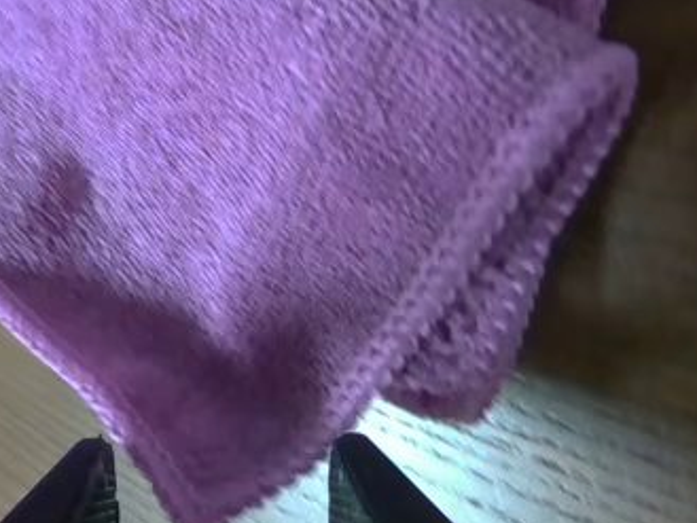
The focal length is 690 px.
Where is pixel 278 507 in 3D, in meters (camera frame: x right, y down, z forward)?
(-0.014, 0.049, 0.138)

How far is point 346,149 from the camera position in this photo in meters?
0.092

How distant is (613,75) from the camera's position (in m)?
0.079

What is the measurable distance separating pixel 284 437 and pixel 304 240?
0.029 meters

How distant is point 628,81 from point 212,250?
60mm

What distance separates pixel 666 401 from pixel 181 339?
7.0 centimetres

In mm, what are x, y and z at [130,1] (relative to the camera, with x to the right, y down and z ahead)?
(-35, -42, 104)

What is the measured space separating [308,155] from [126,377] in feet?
0.152

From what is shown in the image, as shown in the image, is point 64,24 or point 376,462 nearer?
point 376,462

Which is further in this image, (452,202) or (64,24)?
(64,24)

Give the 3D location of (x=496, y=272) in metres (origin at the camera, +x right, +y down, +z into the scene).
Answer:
(0.018, 0.001, 0.090)

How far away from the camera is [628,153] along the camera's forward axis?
97mm

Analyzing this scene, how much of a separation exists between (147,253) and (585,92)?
0.232 feet

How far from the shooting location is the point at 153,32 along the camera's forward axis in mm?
104

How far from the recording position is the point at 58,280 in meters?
0.119

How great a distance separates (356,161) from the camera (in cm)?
9.1

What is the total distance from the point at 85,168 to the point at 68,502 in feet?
0.220

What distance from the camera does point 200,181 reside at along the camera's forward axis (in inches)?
4.18

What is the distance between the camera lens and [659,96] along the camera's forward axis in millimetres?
94

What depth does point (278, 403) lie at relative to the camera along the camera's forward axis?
102 millimetres
